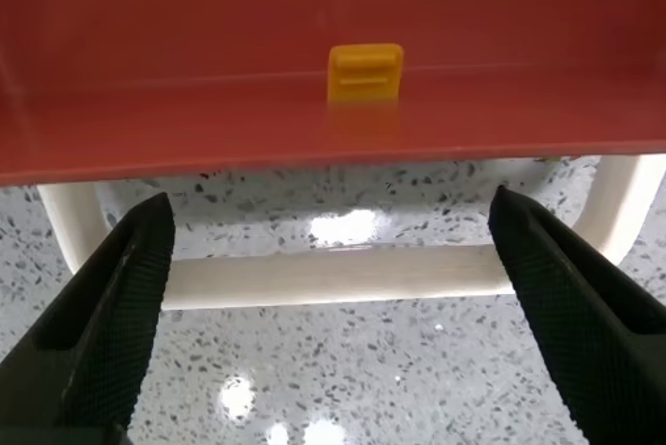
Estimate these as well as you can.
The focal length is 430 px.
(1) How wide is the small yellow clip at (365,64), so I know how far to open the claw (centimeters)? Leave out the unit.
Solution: 1.6
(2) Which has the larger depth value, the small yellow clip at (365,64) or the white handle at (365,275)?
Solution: white handle
